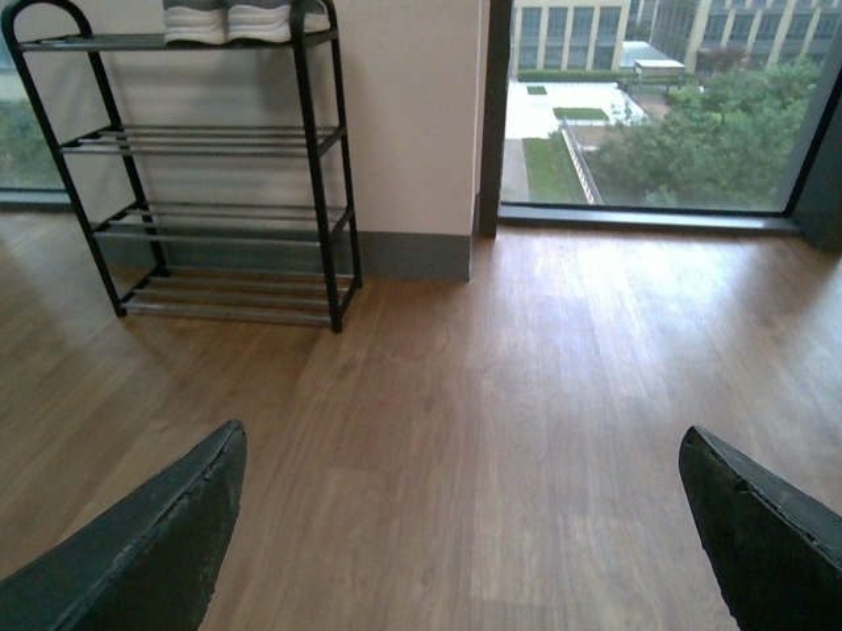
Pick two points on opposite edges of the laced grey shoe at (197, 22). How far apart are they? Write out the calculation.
Actual size: about 8.9 cm
Edges: (165, 22), (225, 22)
Size in the image = 225 - 165 = 60 px
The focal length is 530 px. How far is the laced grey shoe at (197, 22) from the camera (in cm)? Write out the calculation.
Distance = focal length * actual size / size in the image = 530 * 8.9 / 60 = 78.6 cm
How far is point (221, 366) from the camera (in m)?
0.96
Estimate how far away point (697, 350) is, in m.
1.00
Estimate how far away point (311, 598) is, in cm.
60.5
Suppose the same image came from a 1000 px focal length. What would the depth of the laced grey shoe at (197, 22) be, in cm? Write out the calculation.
Distance = focal length * actual size / size in the image = 1000 * 8.9 / 60 = 148.3 cm
